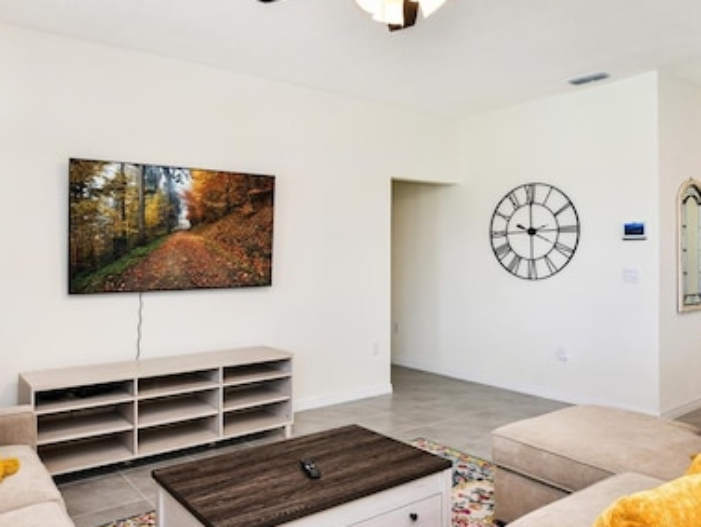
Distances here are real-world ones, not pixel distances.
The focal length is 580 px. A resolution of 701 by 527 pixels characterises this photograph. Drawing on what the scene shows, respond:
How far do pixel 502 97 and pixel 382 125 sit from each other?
108 centimetres

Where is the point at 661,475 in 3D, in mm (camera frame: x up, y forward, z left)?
(-802, 2322, -1163)

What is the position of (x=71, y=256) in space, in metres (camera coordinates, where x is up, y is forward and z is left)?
(0.05, 3.47, 1.76)

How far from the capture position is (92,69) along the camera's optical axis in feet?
11.8

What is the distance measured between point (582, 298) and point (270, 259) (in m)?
2.71

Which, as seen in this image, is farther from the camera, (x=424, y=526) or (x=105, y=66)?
(x=105, y=66)

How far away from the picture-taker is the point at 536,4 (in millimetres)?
3293

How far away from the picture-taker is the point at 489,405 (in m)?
5.07

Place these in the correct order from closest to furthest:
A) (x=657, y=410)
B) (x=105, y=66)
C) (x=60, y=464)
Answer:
(x=60, y=464)
(x=105, y=66)
(x=657, y=410)

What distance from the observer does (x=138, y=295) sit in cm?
380

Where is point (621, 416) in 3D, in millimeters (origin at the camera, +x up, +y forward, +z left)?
(-751, 2999, -1321)

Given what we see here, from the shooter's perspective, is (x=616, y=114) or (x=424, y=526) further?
(x=616, y=114)

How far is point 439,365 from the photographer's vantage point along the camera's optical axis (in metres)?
6.29

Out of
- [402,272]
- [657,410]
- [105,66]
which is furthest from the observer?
[402,272]

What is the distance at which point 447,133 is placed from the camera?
19.5ft

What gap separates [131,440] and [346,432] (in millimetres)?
1422

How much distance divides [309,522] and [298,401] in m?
2.72

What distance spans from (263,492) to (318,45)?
2869 millimetres

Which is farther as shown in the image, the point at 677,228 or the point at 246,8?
the point at 677,228

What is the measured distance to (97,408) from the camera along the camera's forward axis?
3551mm

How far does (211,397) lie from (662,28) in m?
3.68

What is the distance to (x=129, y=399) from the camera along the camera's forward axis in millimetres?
3310

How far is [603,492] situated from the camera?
84.5 inches
